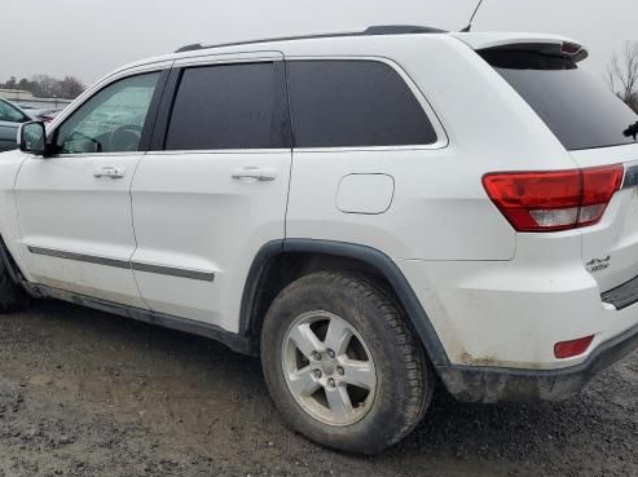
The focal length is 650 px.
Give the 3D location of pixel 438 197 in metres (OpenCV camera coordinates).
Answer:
(0.44, -0.15, 2.44)

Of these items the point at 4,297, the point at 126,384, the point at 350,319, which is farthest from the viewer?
the point at 4,297

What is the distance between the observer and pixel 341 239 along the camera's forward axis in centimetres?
267

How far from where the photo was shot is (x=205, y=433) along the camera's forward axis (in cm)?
306

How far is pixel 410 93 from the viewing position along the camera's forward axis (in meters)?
2.66

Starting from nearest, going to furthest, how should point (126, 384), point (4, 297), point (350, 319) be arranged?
point (350, 319)
point (126, 384)
point (4, 297)

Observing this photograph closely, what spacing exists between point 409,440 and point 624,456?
0.97 metres

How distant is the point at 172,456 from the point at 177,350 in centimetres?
131

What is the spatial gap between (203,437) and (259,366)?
0.94 meters

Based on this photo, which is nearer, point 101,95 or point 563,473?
point 563,473

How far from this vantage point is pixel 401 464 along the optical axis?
2856 mm

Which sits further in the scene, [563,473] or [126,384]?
[126,384]

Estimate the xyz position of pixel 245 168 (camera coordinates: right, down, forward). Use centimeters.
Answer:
(-34, -32, 297)

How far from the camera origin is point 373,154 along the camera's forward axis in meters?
2.65

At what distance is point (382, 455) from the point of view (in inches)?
115

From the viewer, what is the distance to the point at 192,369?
12.5 ft

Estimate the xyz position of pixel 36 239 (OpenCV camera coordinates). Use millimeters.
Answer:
(-1788, 8, 4064)

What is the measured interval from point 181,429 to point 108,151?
1643 millimetres

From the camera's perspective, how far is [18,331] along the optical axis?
4.37 metres

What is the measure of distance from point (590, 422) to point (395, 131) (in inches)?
72.8

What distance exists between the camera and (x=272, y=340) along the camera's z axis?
2.99 metres

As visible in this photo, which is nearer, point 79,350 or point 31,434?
point 31,434

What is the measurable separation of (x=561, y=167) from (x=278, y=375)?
153 centimetres
